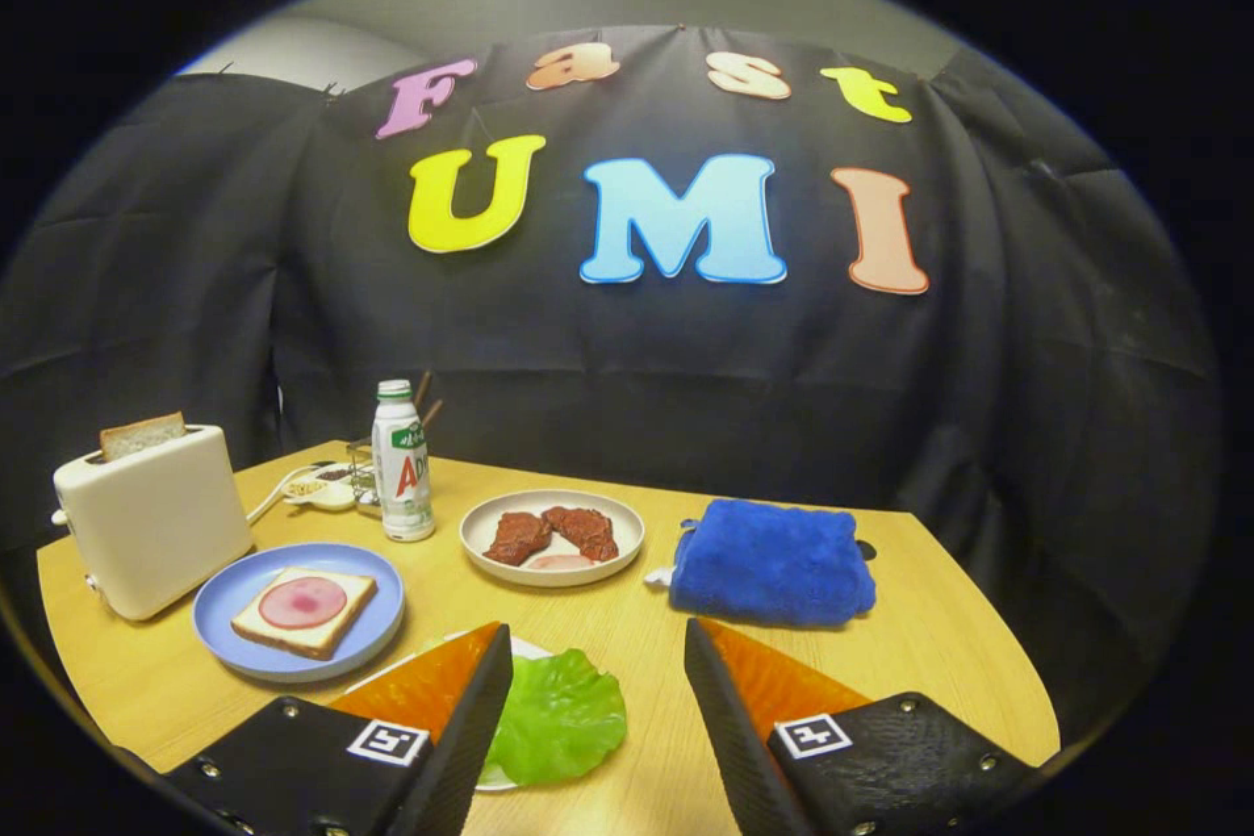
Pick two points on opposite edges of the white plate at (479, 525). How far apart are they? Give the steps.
Real size ≈ 20.3 cm
Edges: (460, 538), (642, 538)
Apparent size = 642 - 460 = 182 px
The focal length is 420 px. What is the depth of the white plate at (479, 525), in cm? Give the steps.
Distance = focal length · real size / apparent size = 420 · 20.3 / 182 = 46.8 cm
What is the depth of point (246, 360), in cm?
77.0
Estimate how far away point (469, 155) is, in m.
0.658
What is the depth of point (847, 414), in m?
0.628
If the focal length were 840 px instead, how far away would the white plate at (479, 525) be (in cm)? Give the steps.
Distance = focal length · real size / apparent size = 840 · 20.3 / 182 = 93.7 cm
